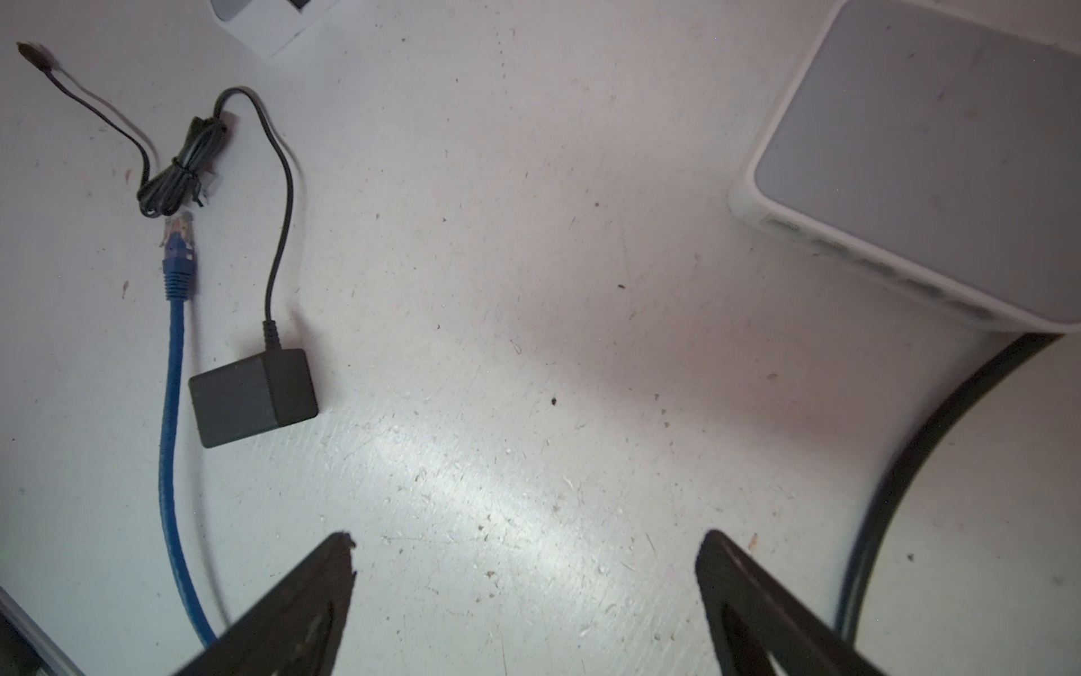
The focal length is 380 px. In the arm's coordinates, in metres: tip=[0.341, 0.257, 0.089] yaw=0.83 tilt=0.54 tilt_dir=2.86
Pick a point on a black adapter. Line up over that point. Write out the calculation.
Black adapter: pixel (251, 397)
Where the gripper would land: (558, 460)
Offset right in the picture ≈ -0.140 m
Offset up in the picture ≈ 0.026 m
Picture right, in the arm's axes = (cos(yaw), sin(yaw)) = (cos(0.83), sin(0.83)) = (0.675, 0.738)
Picture up, in the arm's axes = (-sin(yaw), cos(yaw)) = (-0.738, 0.675)
Move = offset right · picture right + offset up · picture up = -0.140 · (0.675, 0.738) + 0.026 · (-0.738, 0.675) = (-0.114, -0.086) m
Target = tip + move = (0.341, 0.257) + (-0.114, -0.086) = (0.227, 0.171) m
Length of the move = √((-0.114)² + (-0.086)²) = 0.143 m
Lined up before the move (within 0.02 m)? 0.143 ≥ 0.02, so no
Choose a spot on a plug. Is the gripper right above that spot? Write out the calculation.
Plug: pixel (178, 247)
Where the gripper would land: (558, 460)
Offset right in the picture ≈ -0.209 m
Offset up in the picture ≈ 0.100 m
Picture right, in the arm's axes = (cos(yaw), sin(yaw)) = (cos(0.83), sin(0.83)) = (0.675, 0.738)
Picture up, in the arm's axes = (-sin(yaw), cos(yaw)) = (-0.738, 0.675)
Move = offset right · picture right + offset up · picture up = -0.209 · (0.675, 0.738) + 0.100 · (-0.738, 0.675) = (-0.215, -0.087) m
Target = tip + move = (0.341, 0.257) + (-0.215, -0.087) = (0.126, 0.170) m
Length of the move = √((-0.215)² + (-0.087)²) = 0.232 m
Lined up (within 0.02 m)? 0.232 ≥ 0.02, so no
